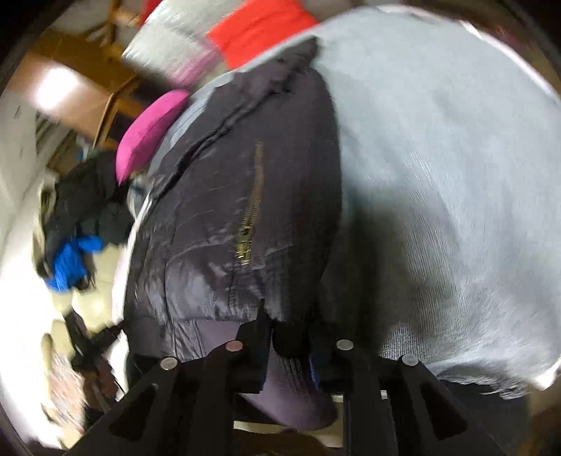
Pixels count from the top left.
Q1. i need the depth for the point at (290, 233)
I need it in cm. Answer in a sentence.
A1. Seen from the camera, the point at (290, 233) lies at a depth of 13.4 cm.

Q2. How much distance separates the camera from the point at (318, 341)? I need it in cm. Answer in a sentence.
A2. The estimated depth of the point at (318, 341) from the camera is 8.4 cm.

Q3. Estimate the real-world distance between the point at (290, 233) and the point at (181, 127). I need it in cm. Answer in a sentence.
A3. The direct distance between the point at (290, 233) and the point at (181, 127) works out to 70.4 cm.

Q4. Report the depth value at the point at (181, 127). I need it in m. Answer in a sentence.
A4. The point at (181, 127) has a depth from the camera of 0.592 m.

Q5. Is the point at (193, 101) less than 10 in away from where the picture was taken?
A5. no

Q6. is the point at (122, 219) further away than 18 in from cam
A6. yes

